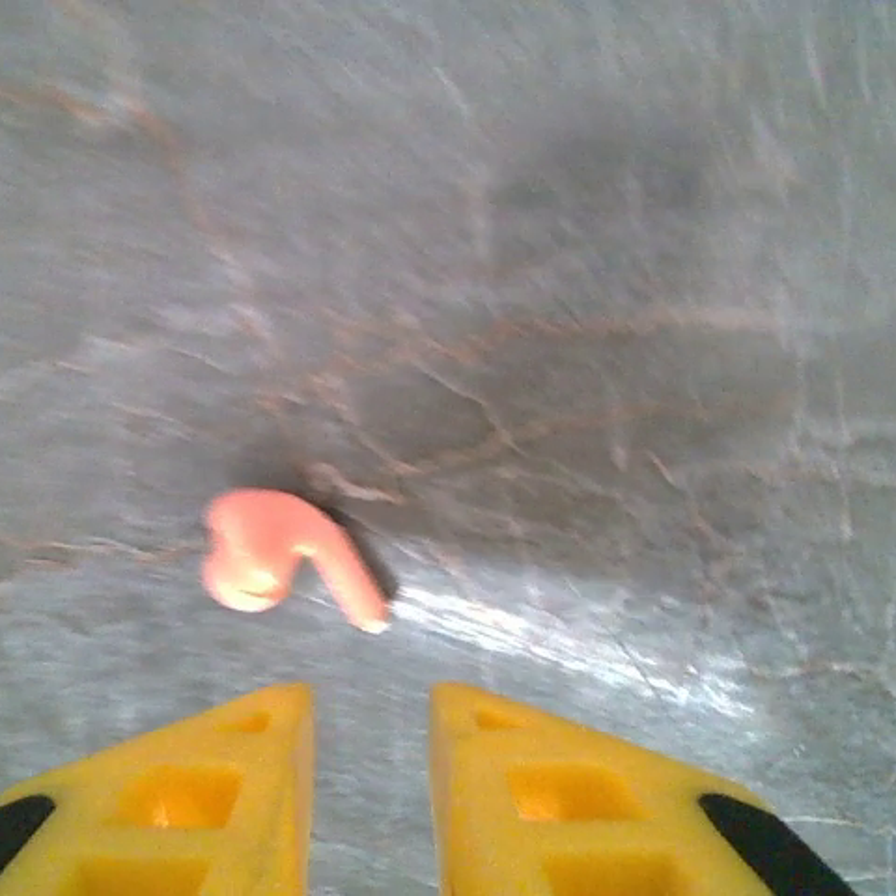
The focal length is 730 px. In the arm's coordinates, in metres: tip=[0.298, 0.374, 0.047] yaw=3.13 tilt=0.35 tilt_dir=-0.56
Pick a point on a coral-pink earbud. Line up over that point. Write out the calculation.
Coral-pink earbud: pixel (279, 557)
Spot straight below the gripper: (426, 609)
Gap right in the picture ≈ -0.021 m
Gap up in the picture ≈ 0.012 m
Picture right, in the arm's axes = (cos(yaw), sin(yaw)) = (cos(3.13), sin(3.13)) = (-1.000, 0.012)
Picture up, in the arm's axes = (-sin(yaw), cos(yaw)) = (-0.012, -1.000)
Move = gap right × picture right + gap up × picture up = -0.021 × (-1.000, 0.012) + 0.012 × (-0.012, -1.000) = (0.021, -0.012) m
Target = tip + move = (0.298, 0.374) + (0.021, -0.012) = (0.319, 0.362) m
Distance to move = √(0.021² + (-0.012)²) = 0.024 m
Lined up before moving (within 0.02 m)? 0.024 ≥ 0.02, so no
